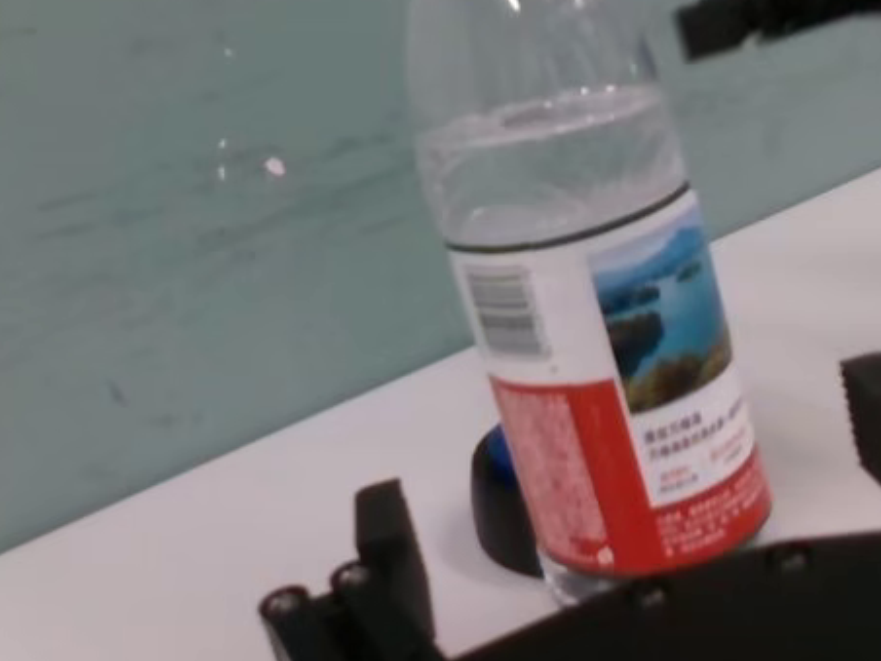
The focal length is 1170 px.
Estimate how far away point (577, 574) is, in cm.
30.5
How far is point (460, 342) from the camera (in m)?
0.614
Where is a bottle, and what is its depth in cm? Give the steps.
Position in the image: (546, 141)
Edges: (439, 226), (679, 151)
Size in pixels = sqrt((679 - 439)^2 + (226 - 151)^2) = 251 px
Real size: about 6.1 cm
Depth = focal length * real size / size in pixels = 1170 * 6.1 / 251 = 28.4 cm
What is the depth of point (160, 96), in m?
0.539
